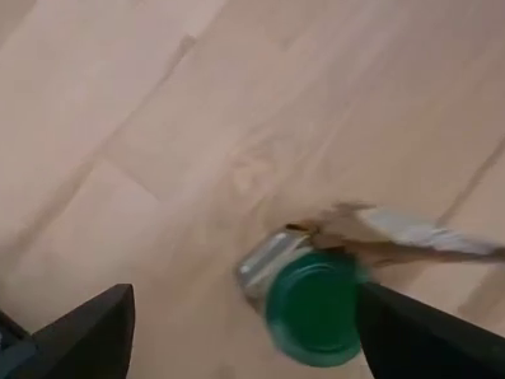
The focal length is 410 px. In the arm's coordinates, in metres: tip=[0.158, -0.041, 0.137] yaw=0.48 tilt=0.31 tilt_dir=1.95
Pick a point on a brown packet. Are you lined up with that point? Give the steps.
Brown packet: pixel (382, 235)
Spot straight below the gripper: (210, 252)
Offset right in the image ≈ 0.063 m
Offset up in the image ≈ 0.016 m
Image right, in the arm's axes = (cos(yaw), sin(yaw)) = (cos(0.48), sin(0.48)) = (0.887, 0.462)
Image up, in the arm's axes = (-sin(yaw), cos(yaw)) = (-0.462, 0.887)
Move = offset right * image right + offset up * image up = 0.063 * (0.887, 0.462) + 0.016 * (-0.462, 0.887) = (0.048, 0.043) m
Target = tip + move = (0.158, -0.041) + (0.048, 0.043) = (0.206, 0.002) m
Length of the move = sqrt(0.048^2 + 0.043^2) = 0.064 m
Lined up (within 0.02 m)? 0.064 >= 0.02, so no
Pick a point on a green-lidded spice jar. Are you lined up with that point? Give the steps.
Green-lidded spice jar: pixel (300, 280)
Spot straight below the gripper: (210, 252)
Offset right in the image ≈ 0.027 m
Offset up in the image ≈ 0.000 m
Image right, in the arm's axes = (cos(yaw), sin(yaw)) = (cos(0.48), sin(0.48)) = (0.887, 0.462)
Image up, in the arm's axes = (-sin(yaw), cos(yaw)) = (-0.462, 0.887)
Move = offset right * image right + offset up * image up = 0.027 * (0.887, 0.462) + 0.000 * (-0.462, 0.887) = (0.024, 0.012) m
Target = tip + move = (0.158, -0.041) + (0.024, 0.012) = (0.182, -0.029) m
Length of the move = sqrt(0.024^2 + 0.012^2) = 0.027 m
Lined up (within 0.02 m)? 0.027 >= 0.02, so no
